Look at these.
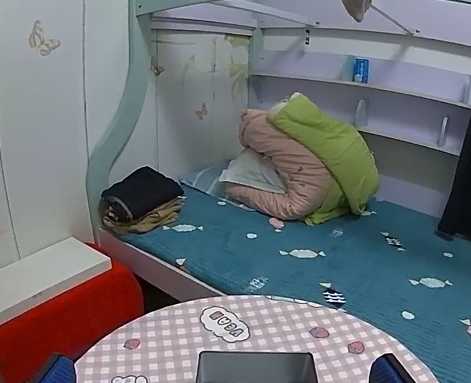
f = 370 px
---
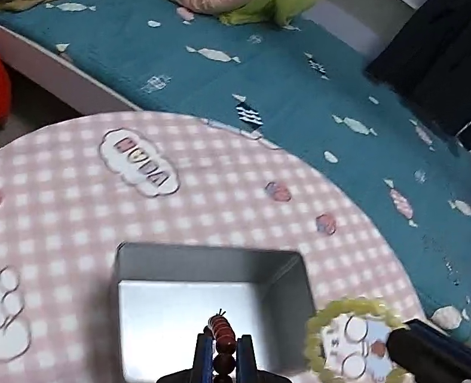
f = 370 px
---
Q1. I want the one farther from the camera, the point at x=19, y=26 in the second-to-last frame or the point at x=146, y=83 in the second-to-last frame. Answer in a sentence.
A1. Of the point at x=19, y=26 in the second-to-last frame and the point at x=146, y=83 in the second-to-last frame, the more distant from the viewpoint is the point at x=146, y=83 in the second-to-last frame.

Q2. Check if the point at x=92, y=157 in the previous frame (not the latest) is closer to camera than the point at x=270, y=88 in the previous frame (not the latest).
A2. yep

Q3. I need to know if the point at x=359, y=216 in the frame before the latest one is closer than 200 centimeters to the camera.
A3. yep

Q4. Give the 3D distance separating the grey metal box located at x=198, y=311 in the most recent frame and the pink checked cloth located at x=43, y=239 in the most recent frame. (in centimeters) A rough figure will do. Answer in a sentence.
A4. The grey metal box located at x=198, y=311 in the most recent frame and the pink checked cloth located at x=43, y=239 in the most recent frame are 15 centimeters apart.

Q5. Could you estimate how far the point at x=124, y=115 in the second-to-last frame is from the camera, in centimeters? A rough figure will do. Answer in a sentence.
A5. The point at x=124, y=115 in the second-to-last frame sits 161 centimeters from the camera.

